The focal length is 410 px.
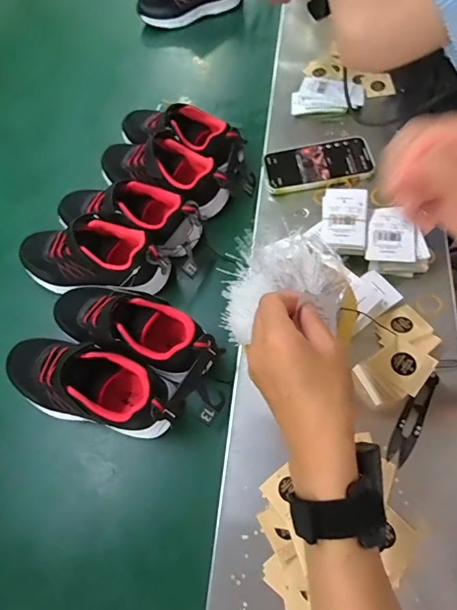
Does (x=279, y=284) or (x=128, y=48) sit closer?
(x=279, y=284)

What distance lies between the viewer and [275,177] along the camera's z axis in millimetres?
578

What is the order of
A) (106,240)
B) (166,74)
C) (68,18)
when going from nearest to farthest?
1. (106,240)
2. (166,74)
3. (68,18)

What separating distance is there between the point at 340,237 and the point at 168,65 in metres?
0.589

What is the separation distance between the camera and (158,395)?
16.60 inches

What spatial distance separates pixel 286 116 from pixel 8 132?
59.2cm

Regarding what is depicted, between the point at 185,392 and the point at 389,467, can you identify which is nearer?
the point at 389,467

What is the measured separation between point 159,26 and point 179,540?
3.059 feet

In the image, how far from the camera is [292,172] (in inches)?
22.66

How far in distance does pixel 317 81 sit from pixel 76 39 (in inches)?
25.09

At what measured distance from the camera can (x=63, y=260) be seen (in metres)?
0.535

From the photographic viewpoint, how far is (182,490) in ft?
1.543

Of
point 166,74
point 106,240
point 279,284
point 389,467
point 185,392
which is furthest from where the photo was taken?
point 166,74

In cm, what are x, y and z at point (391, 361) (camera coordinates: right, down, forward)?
(15.5, 5.4, 39.3)

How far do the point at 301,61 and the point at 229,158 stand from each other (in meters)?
0.469

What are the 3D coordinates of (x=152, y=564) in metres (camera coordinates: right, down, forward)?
(-0.078, 0.266, 0.421)

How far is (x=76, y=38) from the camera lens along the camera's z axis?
3.147 ft

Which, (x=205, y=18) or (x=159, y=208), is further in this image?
(x=205, y=18)

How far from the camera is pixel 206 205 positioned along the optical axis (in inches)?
23.01

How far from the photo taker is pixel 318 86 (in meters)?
0.646

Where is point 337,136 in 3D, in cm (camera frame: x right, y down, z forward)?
(16.0, -24.8, 60.3)

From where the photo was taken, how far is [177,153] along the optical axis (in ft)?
1.957

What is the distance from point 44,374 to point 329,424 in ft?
1.091
